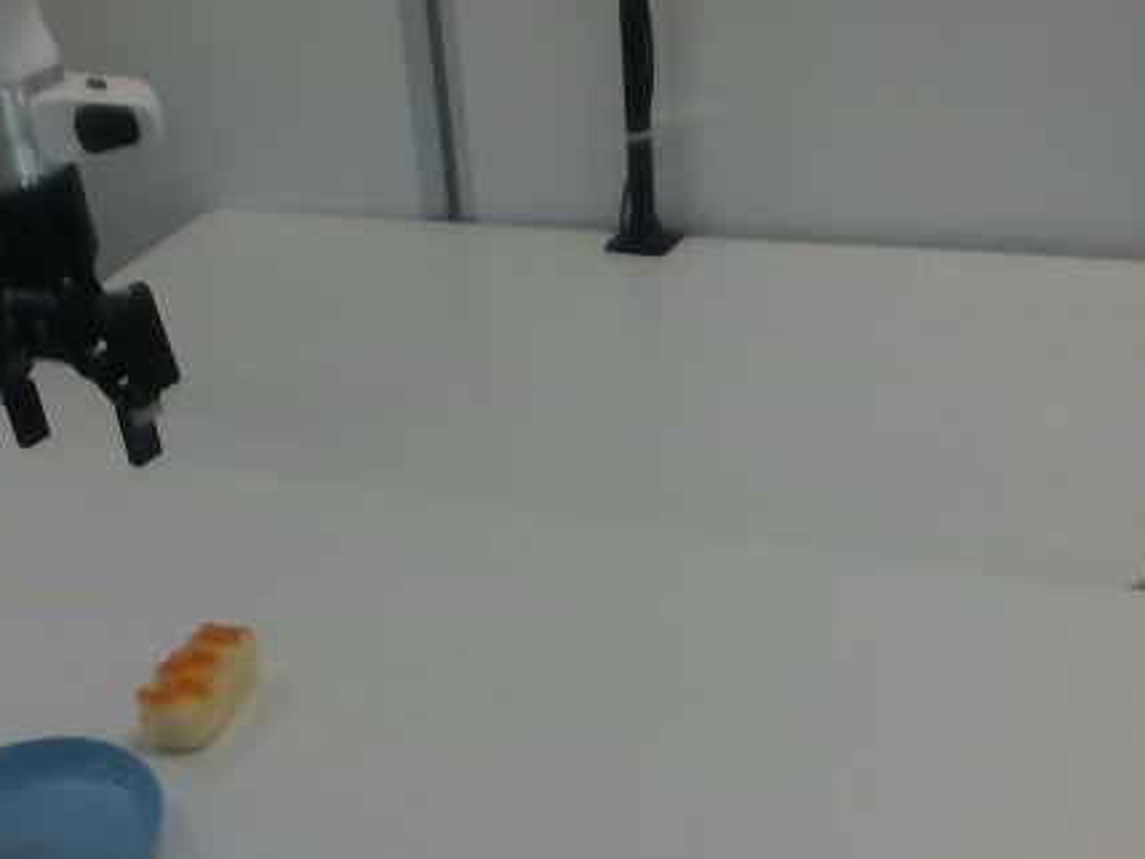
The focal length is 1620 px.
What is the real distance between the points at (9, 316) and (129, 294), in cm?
7.9
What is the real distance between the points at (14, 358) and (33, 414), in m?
0.046
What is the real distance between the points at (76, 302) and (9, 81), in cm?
12.0
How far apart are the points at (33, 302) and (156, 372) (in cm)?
8.0
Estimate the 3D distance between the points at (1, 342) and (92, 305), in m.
0.073
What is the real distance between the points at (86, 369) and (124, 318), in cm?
4.4
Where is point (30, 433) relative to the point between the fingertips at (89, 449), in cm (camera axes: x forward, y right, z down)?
1.8, -3.9, -1.1
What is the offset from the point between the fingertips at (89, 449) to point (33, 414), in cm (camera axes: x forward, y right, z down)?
1.7, -3.7, -2.2
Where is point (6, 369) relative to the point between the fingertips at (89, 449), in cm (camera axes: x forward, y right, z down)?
-1.9, -4.4, -4.5
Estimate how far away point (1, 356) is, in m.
0.924
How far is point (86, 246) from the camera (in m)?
0.877
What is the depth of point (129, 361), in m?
0.873
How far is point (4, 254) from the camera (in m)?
0.853
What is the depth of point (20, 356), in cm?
93.6
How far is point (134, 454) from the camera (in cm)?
91.3
